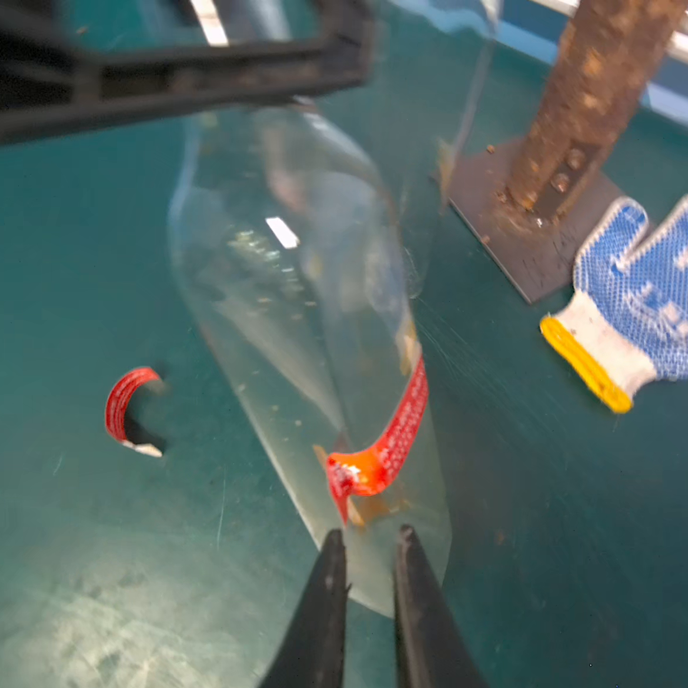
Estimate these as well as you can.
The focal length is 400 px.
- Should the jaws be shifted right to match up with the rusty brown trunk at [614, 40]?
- yes
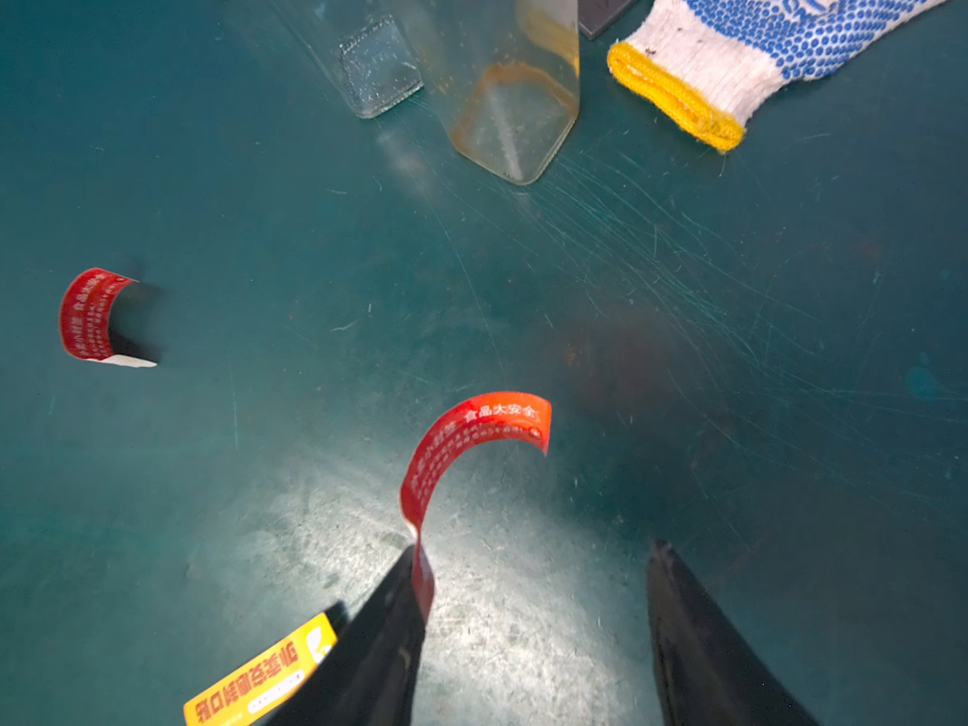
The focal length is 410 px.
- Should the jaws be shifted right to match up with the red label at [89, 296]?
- no
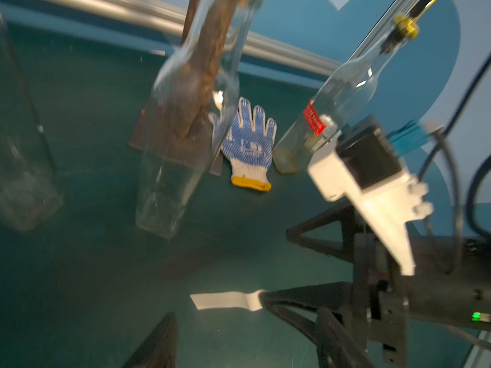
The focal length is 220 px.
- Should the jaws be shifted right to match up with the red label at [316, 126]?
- yes
